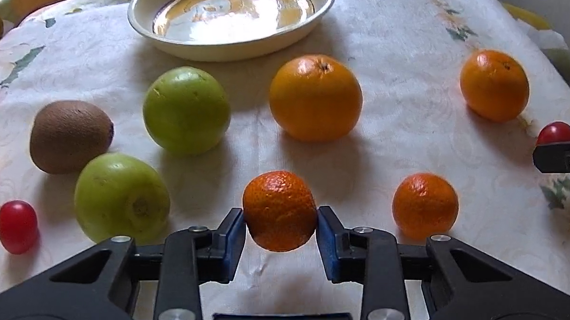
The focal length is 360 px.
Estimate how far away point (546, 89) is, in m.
0.252
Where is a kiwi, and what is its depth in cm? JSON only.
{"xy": [71, 136], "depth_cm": 19.3}
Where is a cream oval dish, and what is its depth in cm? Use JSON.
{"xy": [233, 13], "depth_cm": 33.0}
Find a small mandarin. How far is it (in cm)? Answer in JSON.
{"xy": [280, 209], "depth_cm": 13.5}
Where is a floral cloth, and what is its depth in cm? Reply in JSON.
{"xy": [400, 32], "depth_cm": 31.5}
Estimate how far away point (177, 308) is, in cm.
6.4
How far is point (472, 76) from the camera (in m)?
0.228
